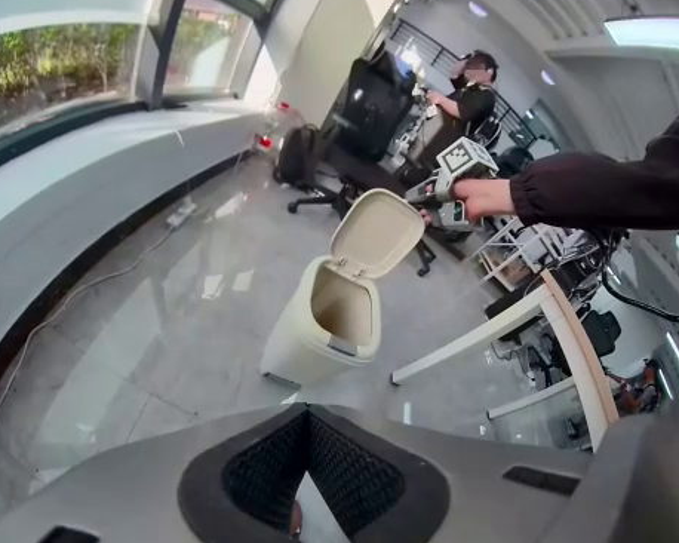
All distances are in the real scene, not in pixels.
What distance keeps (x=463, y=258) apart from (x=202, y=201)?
2.927 metres

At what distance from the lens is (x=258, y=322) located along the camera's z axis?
2.588 ft

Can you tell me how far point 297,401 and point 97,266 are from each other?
0.888 meters

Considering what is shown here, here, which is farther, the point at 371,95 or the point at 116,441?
the point at 371,95

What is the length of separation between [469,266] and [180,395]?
324.0cm

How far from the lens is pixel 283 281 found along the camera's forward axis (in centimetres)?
98.8

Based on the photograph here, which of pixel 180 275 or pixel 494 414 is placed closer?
pixel 180 275

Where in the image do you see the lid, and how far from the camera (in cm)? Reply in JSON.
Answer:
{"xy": [380, 232], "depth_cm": 57.5}

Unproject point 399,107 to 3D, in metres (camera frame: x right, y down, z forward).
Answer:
(0.423, -1.082, 1.341)

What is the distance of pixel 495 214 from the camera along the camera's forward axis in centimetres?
36.8

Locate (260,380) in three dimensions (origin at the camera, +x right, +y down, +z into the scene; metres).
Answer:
(-0.256, 0.361, 0.656)

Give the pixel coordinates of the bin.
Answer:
(322, 319)

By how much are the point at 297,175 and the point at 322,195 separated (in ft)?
0.771

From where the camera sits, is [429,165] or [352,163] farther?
[429,165]

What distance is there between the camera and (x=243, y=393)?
600 millimetres

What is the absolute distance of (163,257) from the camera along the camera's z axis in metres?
0.721

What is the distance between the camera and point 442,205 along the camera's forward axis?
17.24 inches

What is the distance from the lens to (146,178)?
647 mm

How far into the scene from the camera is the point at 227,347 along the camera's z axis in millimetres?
663
